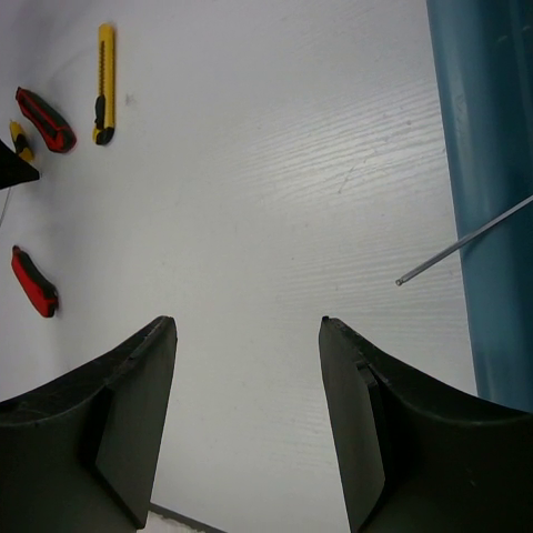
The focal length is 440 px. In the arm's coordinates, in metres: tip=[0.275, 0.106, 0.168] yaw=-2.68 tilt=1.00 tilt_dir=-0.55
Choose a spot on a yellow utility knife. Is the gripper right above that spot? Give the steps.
Yellow utility knife: pixel (106, 91)
Where the gripper would land: (421, 283)
Gap right in the image ~ -0.333 m
Gap up in the image ~ 0.190 m
Image right, in the arm's axes = (cos(yaw), sin(yaw)) = (cos(-2.68), sin(-2.68)) = (-0.895, -0.445)
Image up, in the arm's axes = (-sin(yaw), cos(yaw)) = (0.445, -0.895)
Move = gap right * image right + gap up * image up = -0.333 * (-0.895, -0.445) + 0.190 * (0.445, -0.895) = (0.383, -0.022) m
Goal = tip + move = (0.275, 0.106) + (0.383, -0.022) = (0.658, 0.084) m
Length of the move = sqrt(0.383**2 + (-0.022)**2) = 0.384 m
Lined up (within 0.02 m)? 0.384 >= 0.02, so no
